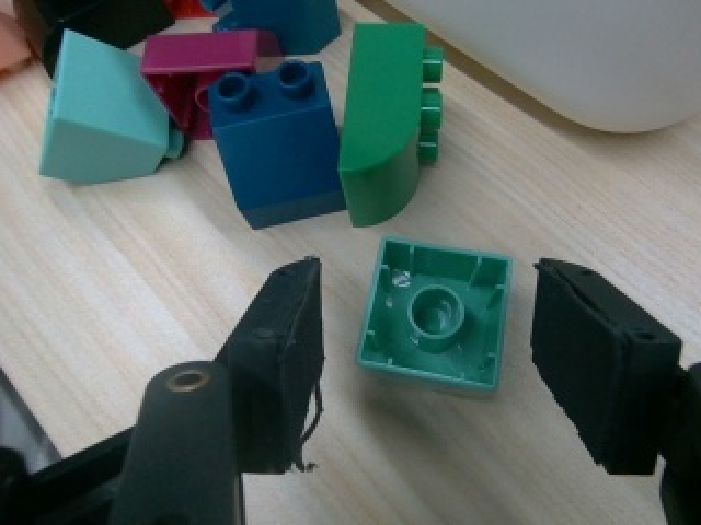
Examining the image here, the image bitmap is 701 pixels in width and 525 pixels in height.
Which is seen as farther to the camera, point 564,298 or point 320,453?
point 320,453

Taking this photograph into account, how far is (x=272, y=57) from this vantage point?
0.490ft

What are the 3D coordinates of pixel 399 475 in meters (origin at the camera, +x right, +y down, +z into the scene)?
(0.012, 0.053, 0.117)

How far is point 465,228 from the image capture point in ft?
0.455

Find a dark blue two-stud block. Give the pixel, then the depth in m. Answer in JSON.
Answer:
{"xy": [277, 141], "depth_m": 0.127}

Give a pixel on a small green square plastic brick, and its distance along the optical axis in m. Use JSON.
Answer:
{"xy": [432, 318], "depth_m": 0.117}

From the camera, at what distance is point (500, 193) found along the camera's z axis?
141 mm

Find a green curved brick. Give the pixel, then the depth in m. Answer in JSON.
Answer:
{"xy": [384, 121], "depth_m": 0.118}

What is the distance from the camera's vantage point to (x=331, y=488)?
0.118 metres

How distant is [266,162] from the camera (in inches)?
5.09

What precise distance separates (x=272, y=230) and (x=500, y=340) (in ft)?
0.266

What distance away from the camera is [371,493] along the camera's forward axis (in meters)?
0.116

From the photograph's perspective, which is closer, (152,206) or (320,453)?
(320,453)

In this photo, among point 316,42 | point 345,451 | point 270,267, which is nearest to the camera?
point 345,451

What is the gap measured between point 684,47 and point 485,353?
0.278 feet

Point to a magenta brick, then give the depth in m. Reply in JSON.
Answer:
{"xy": [196, 60], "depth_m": 0.131}

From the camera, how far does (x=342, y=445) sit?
12.1 centimetres

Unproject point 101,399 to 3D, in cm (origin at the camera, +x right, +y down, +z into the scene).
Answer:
(-6.7, 3.7, 13.3)

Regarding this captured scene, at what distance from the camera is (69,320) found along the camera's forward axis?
0.143m

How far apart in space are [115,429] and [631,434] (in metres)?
0.122

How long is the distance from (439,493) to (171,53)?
5.31 inches
